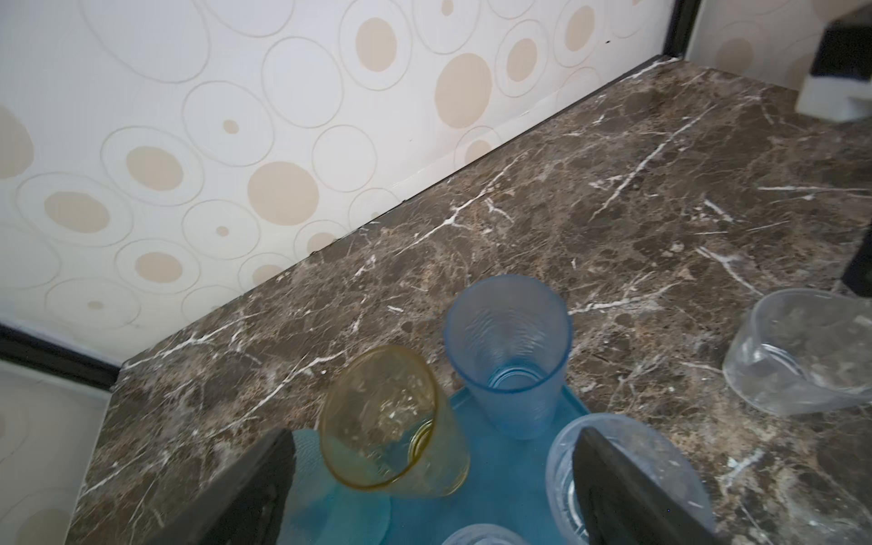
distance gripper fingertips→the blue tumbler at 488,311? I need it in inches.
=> roughly 6.0 in
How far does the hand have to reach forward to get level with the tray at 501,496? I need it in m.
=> roughly 0.094 m
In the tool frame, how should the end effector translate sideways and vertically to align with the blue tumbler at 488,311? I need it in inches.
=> right 1.8 in / down 1.8 in
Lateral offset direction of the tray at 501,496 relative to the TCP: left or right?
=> right
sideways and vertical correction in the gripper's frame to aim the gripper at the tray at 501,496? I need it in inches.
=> right 2.4 in / down 7.6 in
